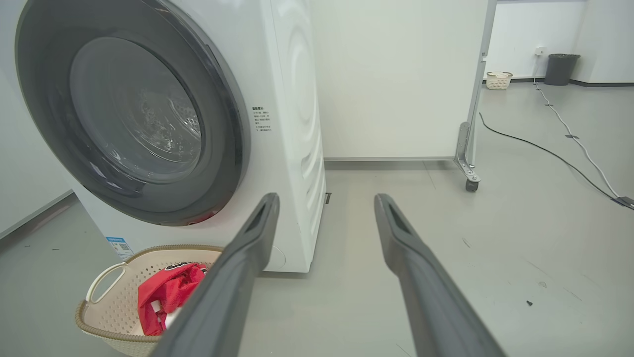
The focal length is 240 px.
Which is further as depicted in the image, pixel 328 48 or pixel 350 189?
pixel 350 189

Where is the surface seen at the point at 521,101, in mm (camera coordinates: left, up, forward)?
(-1657, 772, 1887)

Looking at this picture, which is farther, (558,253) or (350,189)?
(350,189)

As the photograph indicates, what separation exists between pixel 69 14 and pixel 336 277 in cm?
73.2

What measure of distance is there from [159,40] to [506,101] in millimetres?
2435

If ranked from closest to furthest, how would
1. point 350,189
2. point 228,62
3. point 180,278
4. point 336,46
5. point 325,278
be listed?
1. point 228,62
2. point 180,278
3. point 325,278
4. point 336,46
5. point 350,189

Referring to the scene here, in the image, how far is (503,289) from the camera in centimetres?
55.4

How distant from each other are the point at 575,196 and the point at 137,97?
1.32 metres

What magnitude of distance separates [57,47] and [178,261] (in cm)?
48.5

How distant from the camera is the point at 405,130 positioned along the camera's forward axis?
3.147ft

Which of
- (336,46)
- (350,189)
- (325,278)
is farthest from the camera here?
(350,189)

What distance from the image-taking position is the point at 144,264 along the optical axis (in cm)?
60.6

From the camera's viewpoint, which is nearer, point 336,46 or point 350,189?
point 336,46

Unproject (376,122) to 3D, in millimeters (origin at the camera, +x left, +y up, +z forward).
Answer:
(-242, 296, 960)

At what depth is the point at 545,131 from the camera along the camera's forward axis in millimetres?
1307

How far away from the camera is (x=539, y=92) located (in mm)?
2080

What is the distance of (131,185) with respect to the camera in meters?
0.54

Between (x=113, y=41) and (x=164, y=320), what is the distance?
1.811ft

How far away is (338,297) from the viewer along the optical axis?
59.9cm

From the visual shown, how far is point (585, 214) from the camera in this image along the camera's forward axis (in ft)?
2.35

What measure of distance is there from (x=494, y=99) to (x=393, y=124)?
166.5 centimetres

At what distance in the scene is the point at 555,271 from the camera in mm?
570

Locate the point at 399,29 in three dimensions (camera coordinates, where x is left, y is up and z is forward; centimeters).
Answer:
(-27.2, 54.5, 77.2)
